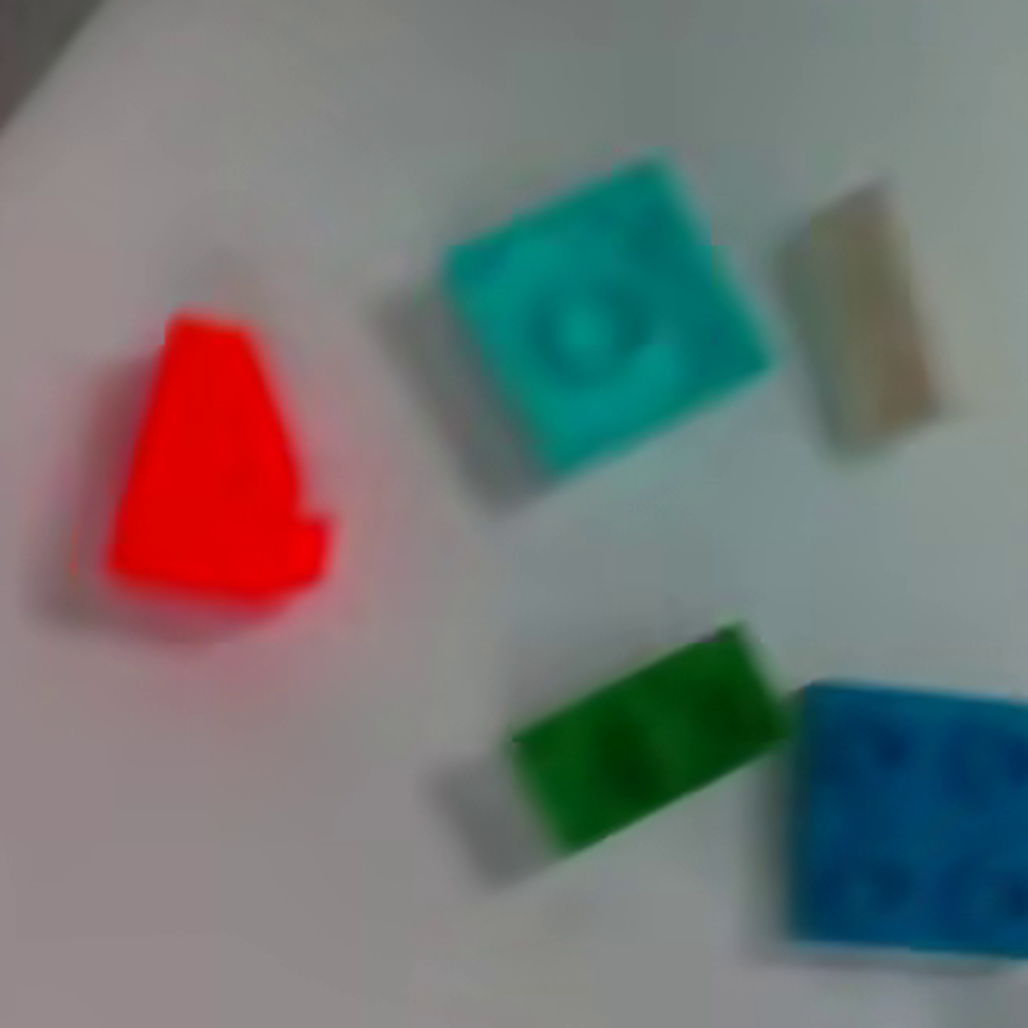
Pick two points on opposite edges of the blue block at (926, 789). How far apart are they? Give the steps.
Actual size: about 3.0 cm
Opposite edges: (916, 949), (933, 695)
Size in pixels = sqrt((933 - 916)^2 + (949 - 695)^2) = 255 px
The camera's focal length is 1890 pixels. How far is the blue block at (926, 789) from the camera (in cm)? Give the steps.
Distance = focal length * actual size / size in pixels = 1890 * 3.0 / 255 = 22.2 cm
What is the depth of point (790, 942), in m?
0.231
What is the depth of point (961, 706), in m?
0.232
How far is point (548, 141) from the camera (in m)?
0.250
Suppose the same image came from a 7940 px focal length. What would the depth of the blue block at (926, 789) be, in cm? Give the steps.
Distance = focal length * actual size / size in pixels = 7940 * 3.0 / 255 = 93.4 cm
